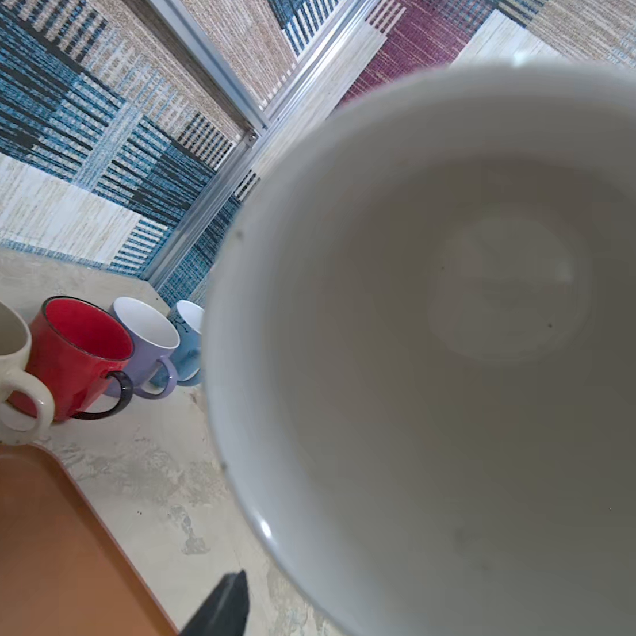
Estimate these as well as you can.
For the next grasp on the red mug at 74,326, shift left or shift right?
left
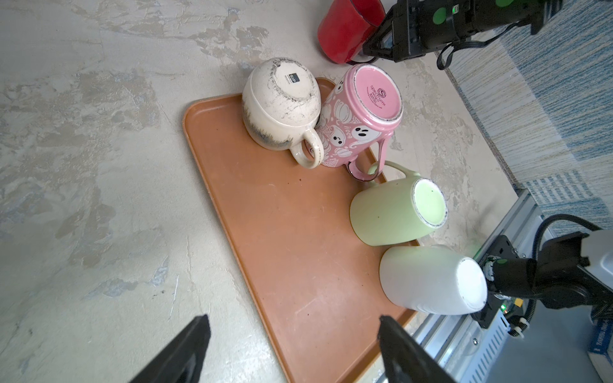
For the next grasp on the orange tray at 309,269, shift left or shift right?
right
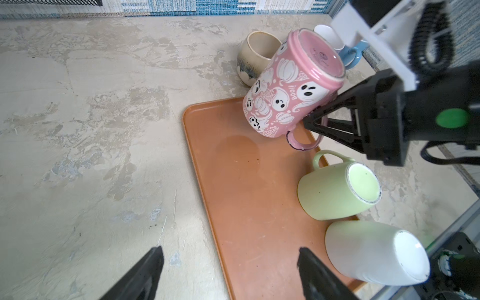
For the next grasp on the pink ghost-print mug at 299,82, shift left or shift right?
right
